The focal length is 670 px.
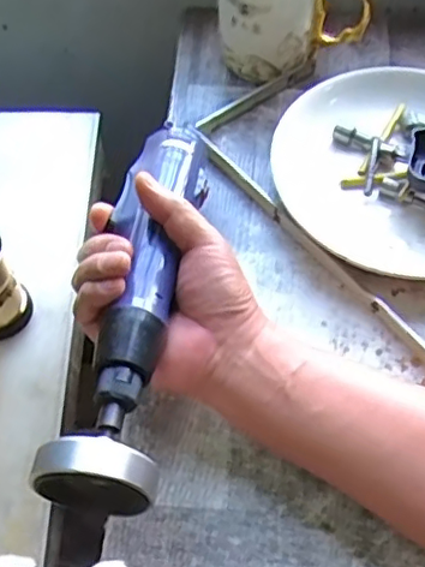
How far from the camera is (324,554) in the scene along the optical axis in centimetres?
37.6

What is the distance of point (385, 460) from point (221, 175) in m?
0.274

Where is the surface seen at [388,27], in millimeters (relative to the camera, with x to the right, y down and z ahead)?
(167, -240, 647)

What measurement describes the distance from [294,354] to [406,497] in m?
0.103

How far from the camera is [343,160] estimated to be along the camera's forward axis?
0.538 metres

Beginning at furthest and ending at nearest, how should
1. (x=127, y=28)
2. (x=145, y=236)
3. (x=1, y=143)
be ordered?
(x=127, y=28)
(x=1, y=143)
(x=145, y=236)

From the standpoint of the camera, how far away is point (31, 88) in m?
0.735

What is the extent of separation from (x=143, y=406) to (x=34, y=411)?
0.073 meters

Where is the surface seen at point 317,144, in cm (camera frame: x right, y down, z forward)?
(8.5, -11.0, 54.2)

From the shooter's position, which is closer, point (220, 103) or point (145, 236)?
point (145, 236)

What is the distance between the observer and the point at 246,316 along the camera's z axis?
0.394 m

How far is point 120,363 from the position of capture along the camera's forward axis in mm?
360

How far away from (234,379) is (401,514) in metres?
0.120

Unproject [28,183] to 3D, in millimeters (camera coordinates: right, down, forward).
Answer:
(-143, -77, 544)

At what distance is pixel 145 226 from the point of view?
41.6cm

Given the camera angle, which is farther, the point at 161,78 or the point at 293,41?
the point at 161,78

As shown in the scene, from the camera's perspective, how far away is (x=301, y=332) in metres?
0.460

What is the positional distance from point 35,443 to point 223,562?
0.473 ft

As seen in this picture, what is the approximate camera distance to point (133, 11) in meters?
0.662

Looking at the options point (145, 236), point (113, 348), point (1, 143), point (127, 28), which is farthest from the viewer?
point (127, 28)

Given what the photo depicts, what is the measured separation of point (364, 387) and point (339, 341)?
78 mm

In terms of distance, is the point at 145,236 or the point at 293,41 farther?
the point at 293,41

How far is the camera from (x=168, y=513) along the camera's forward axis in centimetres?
39.3
